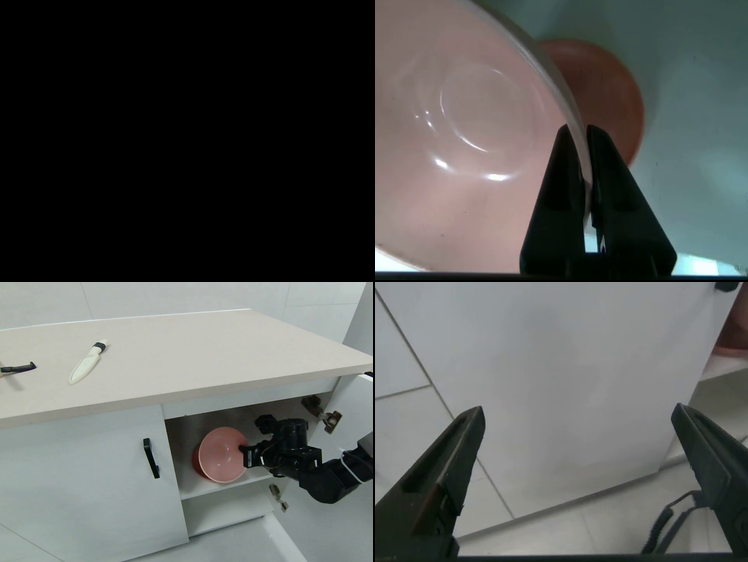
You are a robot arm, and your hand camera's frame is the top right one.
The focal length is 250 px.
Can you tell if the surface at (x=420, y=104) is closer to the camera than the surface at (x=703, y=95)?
Yes
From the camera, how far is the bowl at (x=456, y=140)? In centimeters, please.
Depth: 17.3 centimeters.
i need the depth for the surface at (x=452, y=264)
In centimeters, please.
It's about 15.3 centimeters away.
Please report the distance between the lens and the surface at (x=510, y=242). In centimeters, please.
Approximately 15.4 centimeters.
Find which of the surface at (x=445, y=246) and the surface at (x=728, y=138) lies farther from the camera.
Looks like the surface at (x=728, y=138).
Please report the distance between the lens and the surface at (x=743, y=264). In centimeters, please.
About 16.0 centimeters from the camera.
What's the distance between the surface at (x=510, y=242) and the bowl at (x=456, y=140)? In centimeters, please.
They're about 7.6 centimeters apart.
